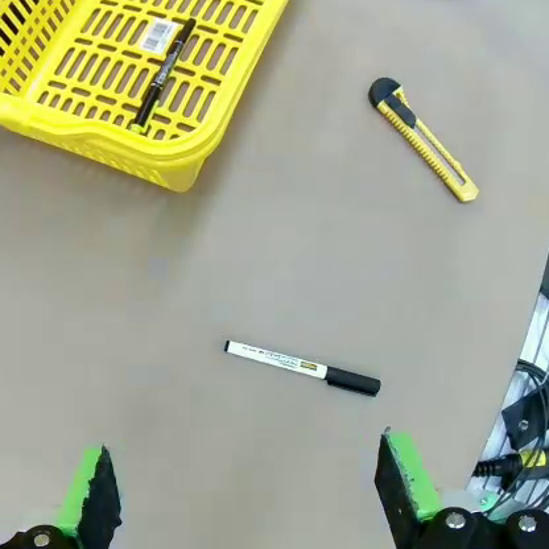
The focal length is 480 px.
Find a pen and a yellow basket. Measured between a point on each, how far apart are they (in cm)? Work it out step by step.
Pen: at (342, 379), depth ≈ 39.3 cm
Yellow basket: at (52, 60), depth ≈ 40.3 cm
Difference across the image ≈ 40.5 cm
Depth difference = 40.3 - 39.3 = 1.0 cm
Total distance = √(difference across the image² + depth difference²) = √(40.5² + 1.0²) = 40.5 cm
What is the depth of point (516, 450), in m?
0.54
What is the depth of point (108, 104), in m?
0.40
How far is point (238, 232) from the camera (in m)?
0.41
